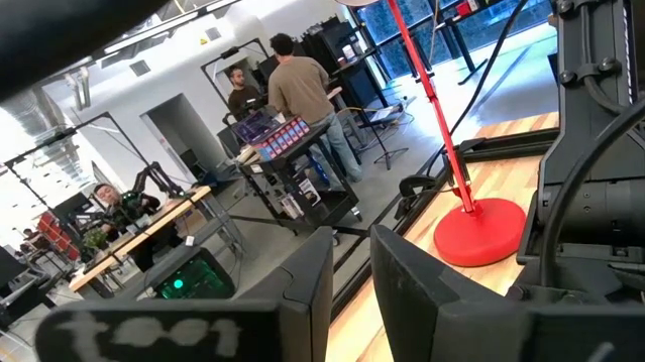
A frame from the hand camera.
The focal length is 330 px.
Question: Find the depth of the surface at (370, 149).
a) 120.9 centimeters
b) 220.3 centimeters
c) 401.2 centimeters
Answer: c) 401.2 centimeters

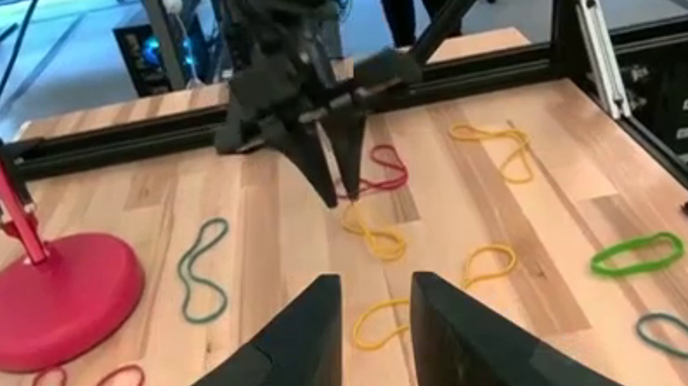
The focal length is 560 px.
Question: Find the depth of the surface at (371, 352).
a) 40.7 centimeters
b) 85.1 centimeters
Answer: a) 40.7 centimeters

